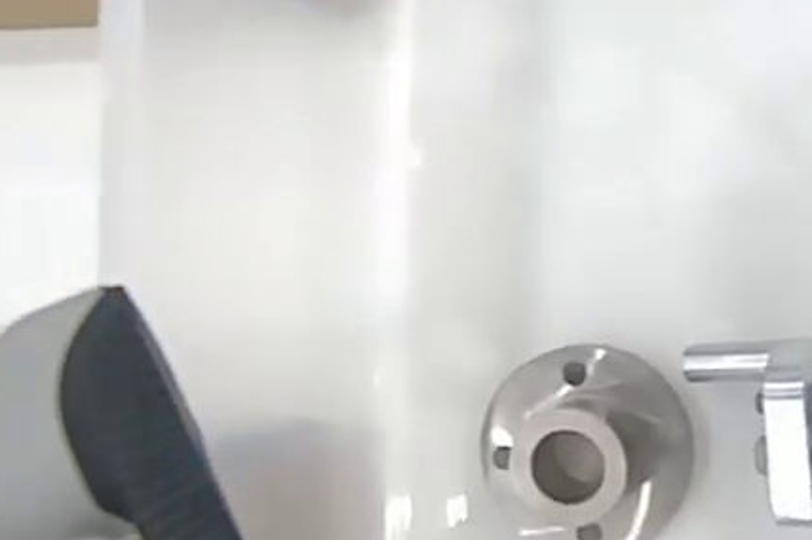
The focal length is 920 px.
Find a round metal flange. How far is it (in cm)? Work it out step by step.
Pixel: (582, 445)
Edges: (511, 374), (663, 526)
Apparent size = √((663 - 511)² + (526 - 374)²) = 215 px
Actual size ≈ 5.3 cm
Distance from the camera = focal length × actual size / apparent size = 920 × 5.3 / 215 = 22.7 cm
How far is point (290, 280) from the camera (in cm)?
22.6
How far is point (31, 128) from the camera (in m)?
0.267
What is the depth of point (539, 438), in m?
0.216
